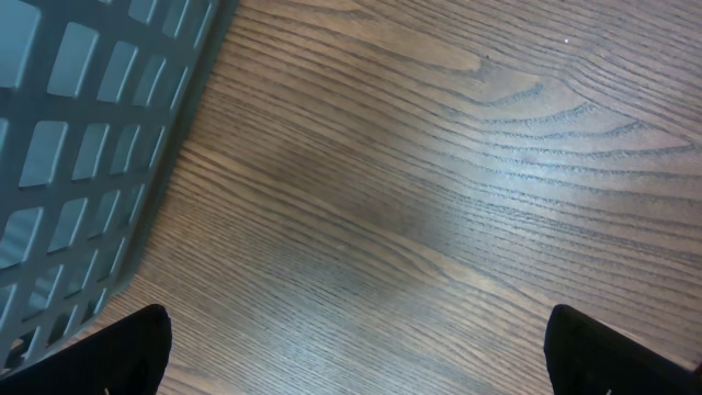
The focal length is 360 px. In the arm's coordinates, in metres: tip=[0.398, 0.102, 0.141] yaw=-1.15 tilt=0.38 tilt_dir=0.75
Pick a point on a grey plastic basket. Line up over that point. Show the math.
Grey plastic basket: at (89, 165)
Where the gripper would land: (379, 227)
Error right in the picture ≈ -0.127 m
Error up in the picture ≈ 0.040 m
Picture right, in the arm's axes = (cos(yaw), sin(yaw)) = (cos(-1.15), sin(-1.15)) = (0.408, -0.913)
Picture up, in the arm's axes = (-sin(yaw), cos(yaw)) = (0.913, 0.408)
Move = error right × picture right + error up × picture up = -0.127 × (0.408, -0.913) + 0.040 × (0.913, 0.408) = (-0.015, 0.132) m
Target = tip + move = (0.398, 0.102) + (-0.015, 0.132) = (0.383, 0.234) m
Length of the move = √((-0.015)² + 0.132²) = 0.133 m
Lined up already (within 0.02 m)? 0.133 ≥ 0.02, so no
